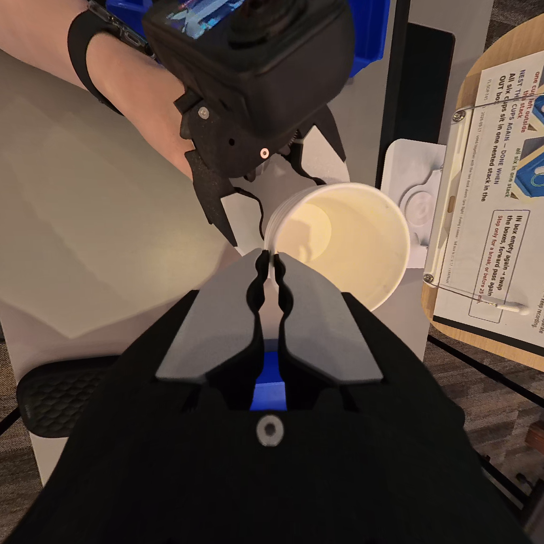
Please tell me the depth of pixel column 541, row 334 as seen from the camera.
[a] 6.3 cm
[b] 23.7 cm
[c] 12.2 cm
b
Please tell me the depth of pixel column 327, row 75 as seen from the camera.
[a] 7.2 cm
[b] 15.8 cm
a
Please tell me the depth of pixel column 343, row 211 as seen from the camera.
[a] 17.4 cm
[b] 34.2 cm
a
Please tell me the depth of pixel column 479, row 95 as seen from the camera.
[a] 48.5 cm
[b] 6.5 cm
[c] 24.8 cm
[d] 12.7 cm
c
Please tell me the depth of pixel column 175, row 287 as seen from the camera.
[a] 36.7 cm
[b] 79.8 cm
a
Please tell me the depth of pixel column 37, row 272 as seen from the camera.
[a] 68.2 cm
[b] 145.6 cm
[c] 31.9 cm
c
